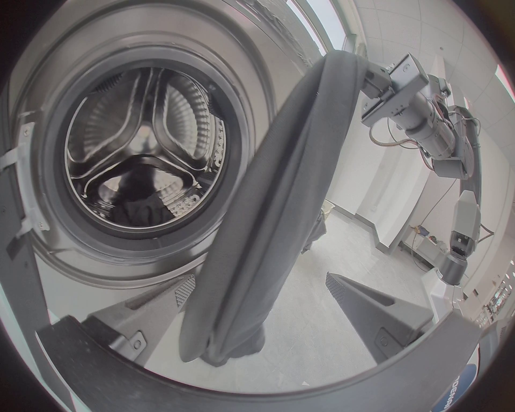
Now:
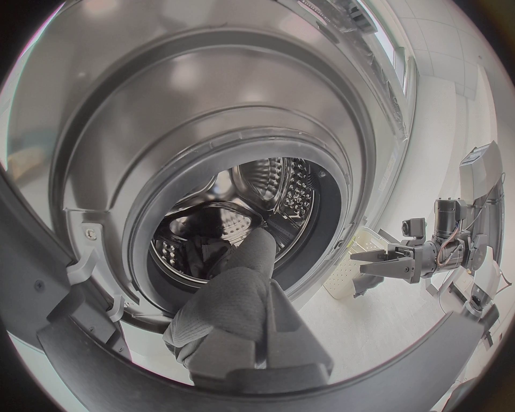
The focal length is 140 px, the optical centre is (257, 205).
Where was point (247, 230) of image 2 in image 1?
[180, 193]
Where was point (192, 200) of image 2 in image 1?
[117, 156]
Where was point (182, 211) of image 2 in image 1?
[109, 170]
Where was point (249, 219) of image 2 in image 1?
[180, 181]
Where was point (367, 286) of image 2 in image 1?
[311, 239]
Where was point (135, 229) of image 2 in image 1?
moved
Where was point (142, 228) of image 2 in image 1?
moved
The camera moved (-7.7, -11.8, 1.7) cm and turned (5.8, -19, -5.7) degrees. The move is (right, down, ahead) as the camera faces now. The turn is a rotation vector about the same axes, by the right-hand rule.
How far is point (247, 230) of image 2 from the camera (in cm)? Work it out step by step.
Match in image 1: (180, 193)
Lens distortion: too large to triangulate
Depth by eye ≈ 54.5 cm
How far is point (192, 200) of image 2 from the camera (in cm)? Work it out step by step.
Match in image 1: (117, 156)
Lens distortion: too large to triangulate
Depth by eye ≈ 38.5 cm
